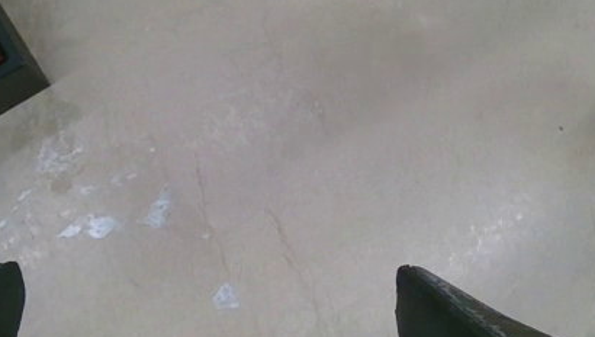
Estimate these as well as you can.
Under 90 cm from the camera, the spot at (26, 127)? yes
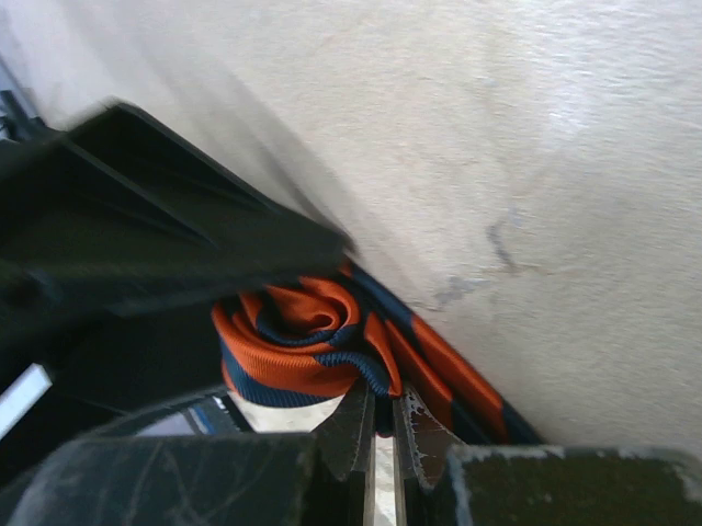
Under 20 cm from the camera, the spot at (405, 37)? yes
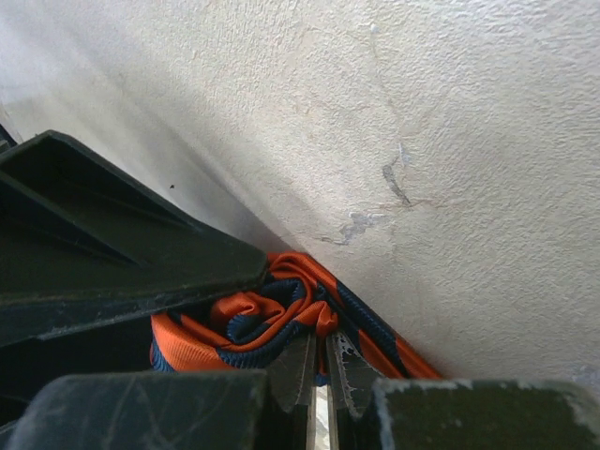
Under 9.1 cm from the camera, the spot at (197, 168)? no
